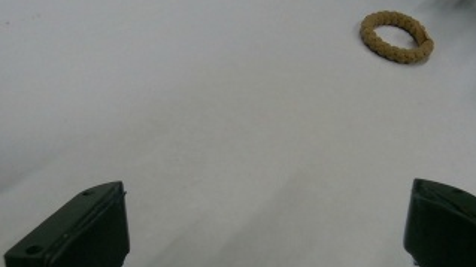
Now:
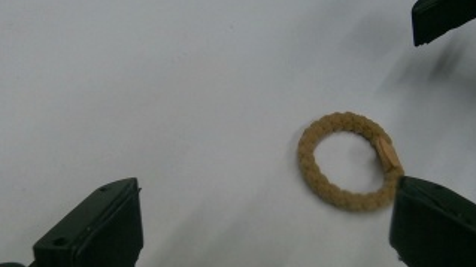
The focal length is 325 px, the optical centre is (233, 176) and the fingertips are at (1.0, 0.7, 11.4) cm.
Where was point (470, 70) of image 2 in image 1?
out of view
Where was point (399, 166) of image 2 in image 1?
[430, 39]
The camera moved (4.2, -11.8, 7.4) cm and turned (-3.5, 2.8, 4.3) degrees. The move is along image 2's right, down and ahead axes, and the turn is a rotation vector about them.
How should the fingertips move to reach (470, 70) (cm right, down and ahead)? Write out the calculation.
Match in image 1: out of view, so can't triangulate
Depth by eye ≈ 21.9 cm
Right of the camera ≈ 16.2 cm
Down from the camera ≈ -7.2 cm
From the fingertips = (right, down, depth) - fingertips = (16.2, -7.2, 21.9) - (1.0, 0.7, 11.4) = (15.2, -7.9, 10.5) cm
Is that point where the fingertips would close? no
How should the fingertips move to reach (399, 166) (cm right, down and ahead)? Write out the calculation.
Match in image 1: (430, 39)
Lens distortion: small
Without the rotation = (430, 39) rotated by (3.5, -2.8, -4.3) degrees = (403, 5)
Shift in y = 5 - 166 = -161 px
Pixels from centre = 5 - 176 = -171 px
Depth = (focal length * move down - pixels from centre * move ahead) / shift = (325 * (-11.8) - (-171) * 7.4) / (-161) = (-3835 - (-1265.4)) / (-161) = -2569.6 / (-161) = 16.0 cm
Right of the camera = (x - centre x) * depth / focal length = (399 - 233) * 16.0 / 325 = 8.2 cm
Down from the camera = (y - centre y) * depth / focal length = (166 - 176) * 16.0 / 325 = -0.5 cm
From the fingertips = (right, down, depth) - fingertips = (8.2, -0.5, 16.0) - (1.0, 0.7, 11.4) = (7.2, -1.2, 4.6) cm
Is that point where the fingertips would close? no
